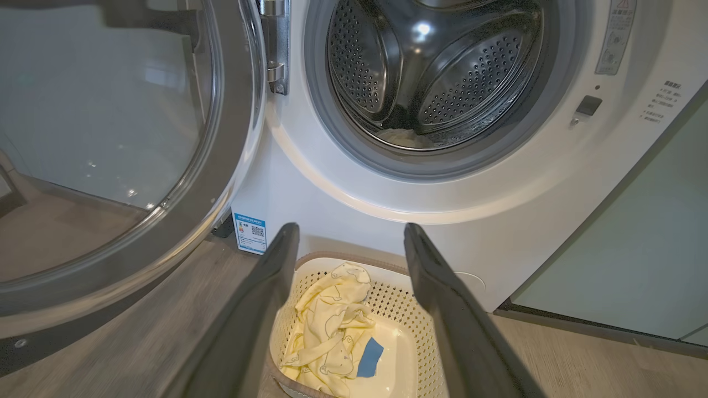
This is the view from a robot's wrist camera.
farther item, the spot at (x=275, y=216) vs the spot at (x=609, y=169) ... the spot at (x=275, y=216)
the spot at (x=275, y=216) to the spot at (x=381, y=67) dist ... 33 cm
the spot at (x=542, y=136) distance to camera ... 36 cm
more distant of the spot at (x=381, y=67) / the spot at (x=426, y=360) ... the spot at (x=426, y=360)
